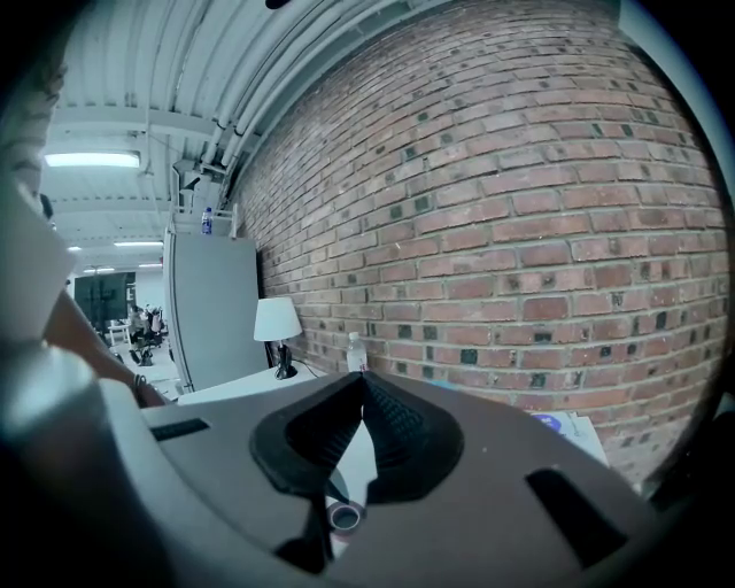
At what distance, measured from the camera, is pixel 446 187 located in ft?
1.28

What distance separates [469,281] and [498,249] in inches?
4.01

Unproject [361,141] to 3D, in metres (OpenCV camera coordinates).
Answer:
(-0.009, -0.543, 0.536)

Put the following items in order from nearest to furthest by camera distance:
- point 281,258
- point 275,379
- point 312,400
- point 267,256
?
point 312,400
point 275,379
point 281,258
point 267,256

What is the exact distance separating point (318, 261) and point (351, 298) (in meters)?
0.23

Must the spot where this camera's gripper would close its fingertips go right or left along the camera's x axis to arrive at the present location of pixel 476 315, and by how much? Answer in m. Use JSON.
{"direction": "right", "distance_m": 0.276}

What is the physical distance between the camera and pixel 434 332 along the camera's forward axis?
0.44m

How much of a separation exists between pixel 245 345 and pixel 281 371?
0.42 metres

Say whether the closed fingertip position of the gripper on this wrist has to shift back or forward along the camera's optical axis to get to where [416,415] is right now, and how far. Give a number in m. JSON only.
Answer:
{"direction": "back", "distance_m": 0.051}

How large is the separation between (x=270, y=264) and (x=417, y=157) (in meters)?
0.98

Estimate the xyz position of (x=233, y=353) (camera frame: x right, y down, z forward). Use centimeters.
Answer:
(-76.6, 38.8, 85.2)

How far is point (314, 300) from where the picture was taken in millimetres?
749

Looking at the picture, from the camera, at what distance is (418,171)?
428mm

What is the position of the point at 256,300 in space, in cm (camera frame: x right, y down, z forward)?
(-67.9, 8.1, 100.3)

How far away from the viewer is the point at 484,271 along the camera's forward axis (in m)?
0.36

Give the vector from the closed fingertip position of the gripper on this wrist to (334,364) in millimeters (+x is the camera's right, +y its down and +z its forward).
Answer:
(-115, 274, 589)

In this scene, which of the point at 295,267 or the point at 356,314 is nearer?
the point at 356,314

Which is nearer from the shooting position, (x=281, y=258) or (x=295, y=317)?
(x=295, y=317)

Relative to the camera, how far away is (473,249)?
367 mm

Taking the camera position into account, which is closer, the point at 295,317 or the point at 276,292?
the point at 295,317

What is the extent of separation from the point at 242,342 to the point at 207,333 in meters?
0.22

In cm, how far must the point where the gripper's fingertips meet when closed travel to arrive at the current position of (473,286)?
38.2

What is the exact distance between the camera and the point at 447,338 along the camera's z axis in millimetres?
418

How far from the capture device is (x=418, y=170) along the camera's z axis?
42.7 centimetres

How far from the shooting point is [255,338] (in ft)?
2.12

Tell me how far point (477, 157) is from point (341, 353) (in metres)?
0.77

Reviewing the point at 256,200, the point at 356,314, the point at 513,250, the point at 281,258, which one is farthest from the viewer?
the point at 256,200
